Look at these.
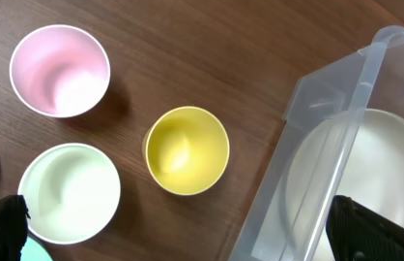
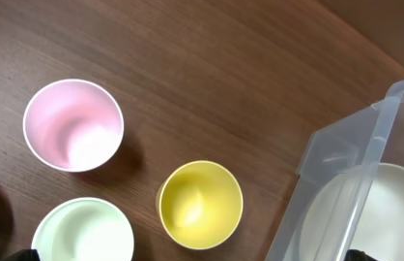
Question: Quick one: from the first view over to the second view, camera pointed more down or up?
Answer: up

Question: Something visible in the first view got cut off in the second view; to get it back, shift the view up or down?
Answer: down

